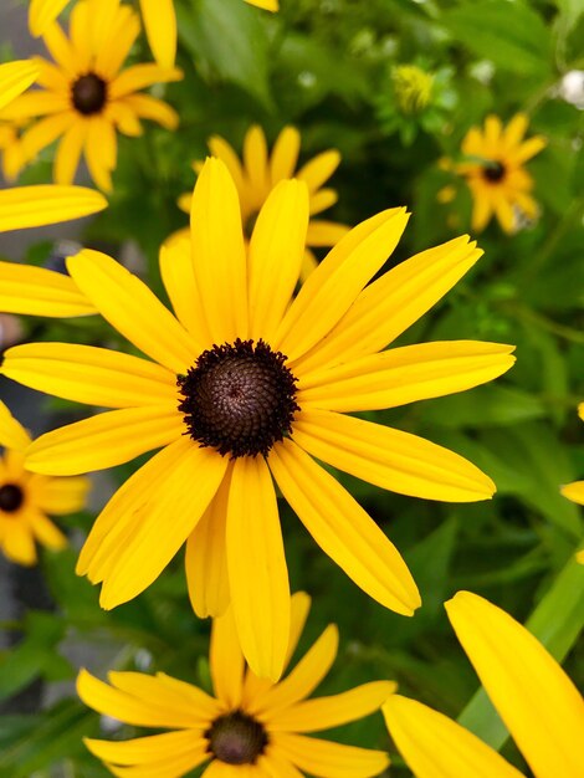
### please estimate depth for the yellow petal seen at (257, 567)
approx. 0.194 m

### Which one is farther, camera-wise: the spot at (298, 491) or the spot at (469, 29)?
the spot at (469, 29)

### The flower disc florets seen at (239, 398): more than 0.5 m from the lens or not? Yes or no?
no

### I need to know which is nearer the camera, the spot at (354, 633) or the yellow flower seen at (236, 716).
the yellow flower seen at (236, 716)

### From where this photo was taken, how far away is the spot at (29, 281)?
approx. 0.204 m

### If I drew a straight line from the yellow flower seen at (236, 716) to the yellow petal seen at (257, 567), how long would it be?
approx. 0.051 m

